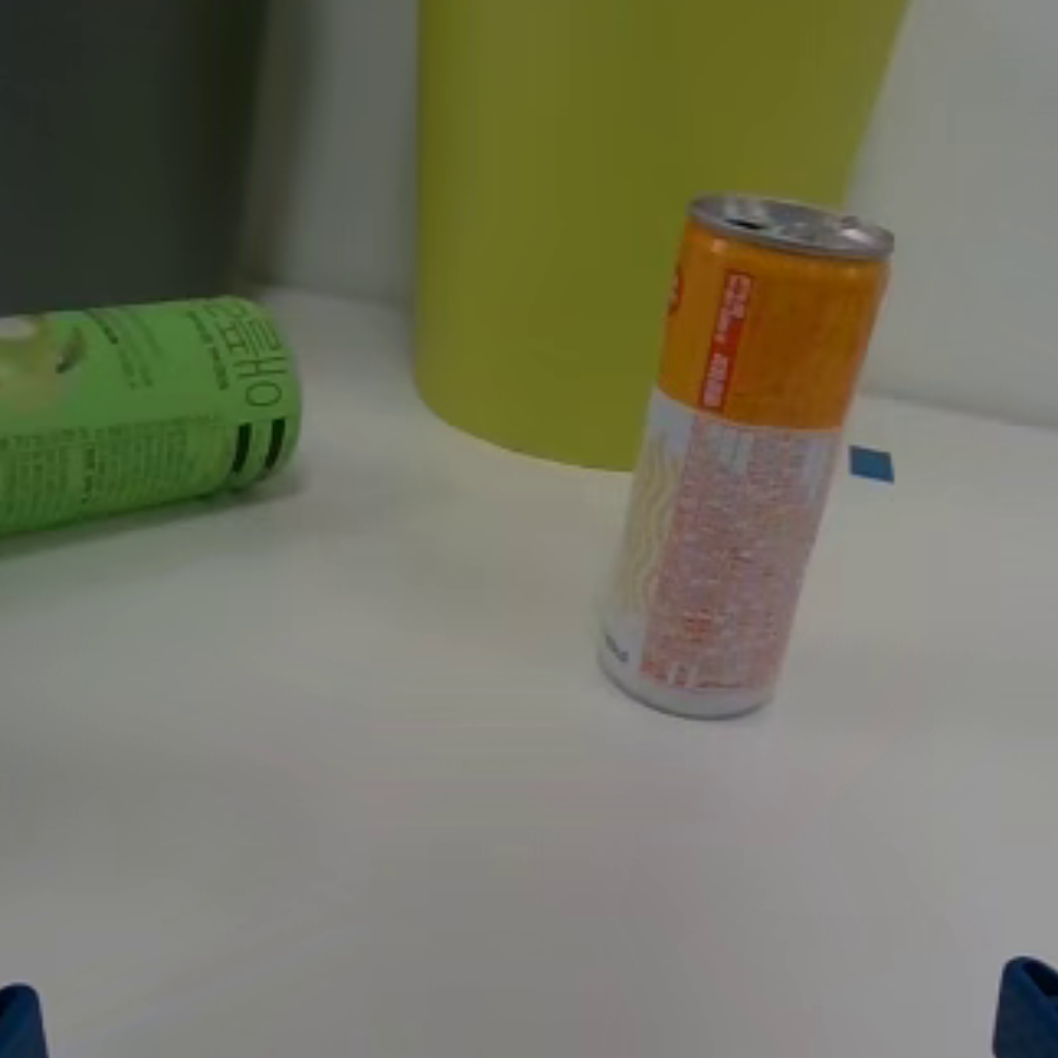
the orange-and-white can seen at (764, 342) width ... 4.9 centimeters
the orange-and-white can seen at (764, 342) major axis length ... 13.6 centimeters
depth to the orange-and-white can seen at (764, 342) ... 30.5 centimeters
